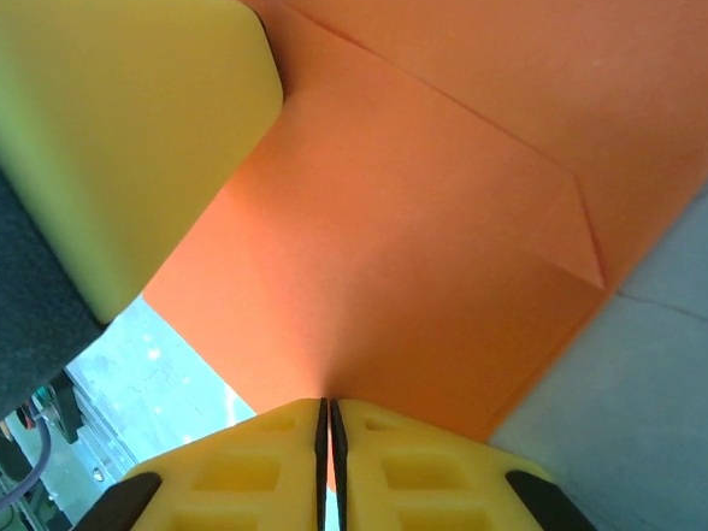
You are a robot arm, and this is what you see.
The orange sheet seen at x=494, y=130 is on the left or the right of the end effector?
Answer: Right, judging by the image.
